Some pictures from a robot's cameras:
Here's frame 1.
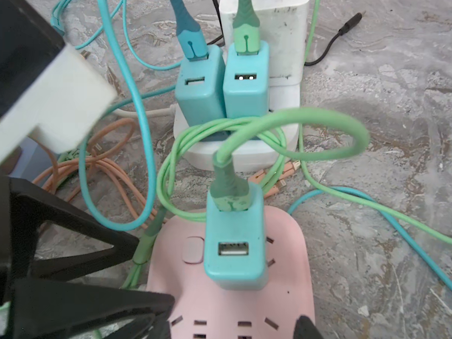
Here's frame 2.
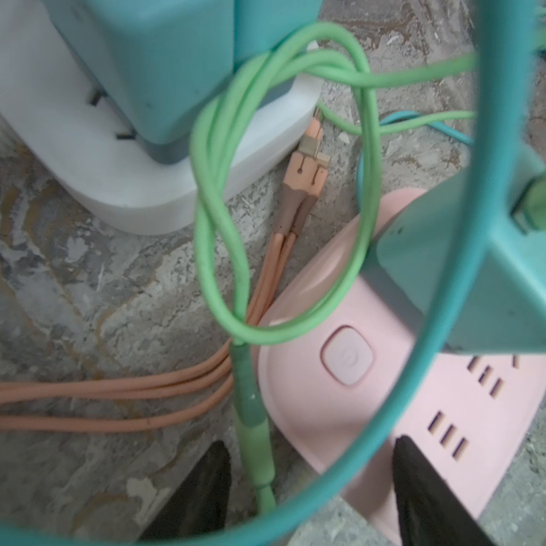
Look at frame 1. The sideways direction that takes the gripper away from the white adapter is left.
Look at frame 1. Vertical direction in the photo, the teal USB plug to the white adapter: up.
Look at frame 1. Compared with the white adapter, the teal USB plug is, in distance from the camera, closer.
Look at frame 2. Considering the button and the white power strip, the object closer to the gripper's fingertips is the button.
